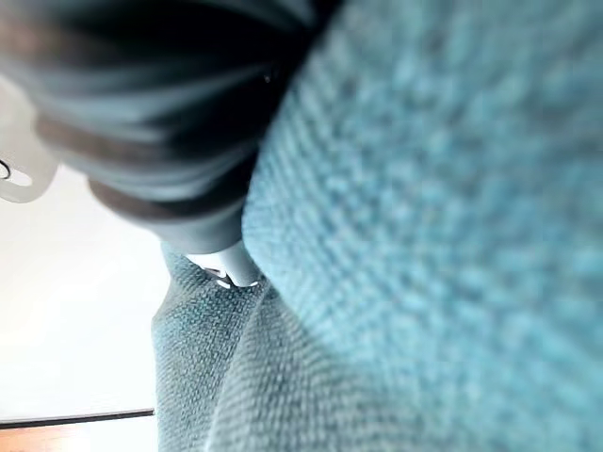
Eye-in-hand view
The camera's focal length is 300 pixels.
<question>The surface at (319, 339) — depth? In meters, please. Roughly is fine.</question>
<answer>approximately 0.07 meters</answer>
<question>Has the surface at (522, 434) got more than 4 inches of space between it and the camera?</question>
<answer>nope</answer>
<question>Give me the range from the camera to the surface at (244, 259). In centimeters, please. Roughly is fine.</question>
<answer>approximately 9 centimeters</answer>
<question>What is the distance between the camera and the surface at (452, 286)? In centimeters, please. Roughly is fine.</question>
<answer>approximately 4 centimeters</answer>
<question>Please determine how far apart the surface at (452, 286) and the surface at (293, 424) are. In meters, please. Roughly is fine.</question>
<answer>approximately 0.04 meters</answer>
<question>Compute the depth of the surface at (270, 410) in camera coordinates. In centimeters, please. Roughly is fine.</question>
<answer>approximately 7 centimeters</answer>
